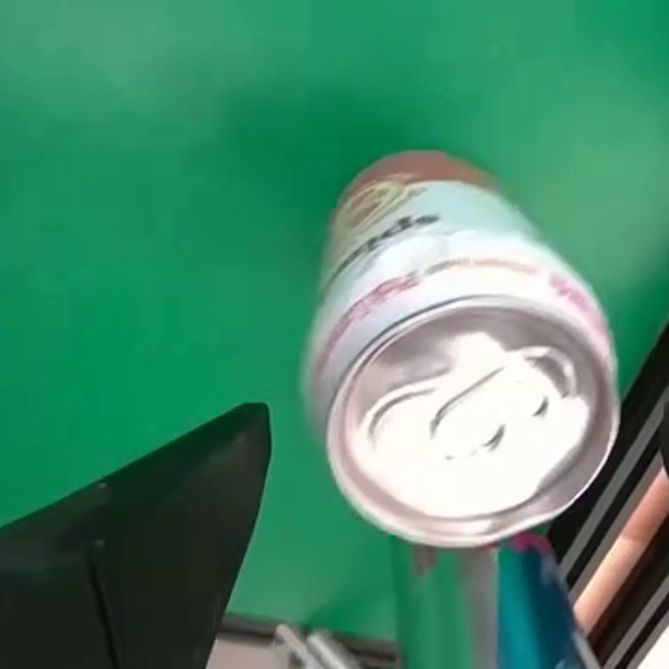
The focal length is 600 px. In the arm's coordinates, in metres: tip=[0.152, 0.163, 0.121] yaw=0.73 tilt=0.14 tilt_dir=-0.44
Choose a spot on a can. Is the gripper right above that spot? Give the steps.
Can: pixel (465, 400)
Going straight down, the gripper lands at: (473, 407)
Gap right in the picture ≈ -0.001 m
Gap up in the picture ≈ 0.002 m
Picture right, in the arm's axes = (cos(yaw), sin(yaw)) = (cos(0.73), sin(0.73)) = (0.745, 0.667)
Picture up, in the arm's axes = (-sin(yaw), cos(yaw)) = (-0.667, 0.745)
Move = gap right * picture right + gap up * picture up = -0.001 * (0.745, 0.667) + 0.002 * (-0.667, 0.745) = (-0.002, 0.001) m
New position = tip + move = (0.152, 0.163) + (-0.002, 0.001) = (0.150, 0.164) m
Distance to move = sqrt((-0.002)^2 + 0.001^2) = 0.002 m
Lined up (within 0.02 m)? 0.002 < 0.02, so yes
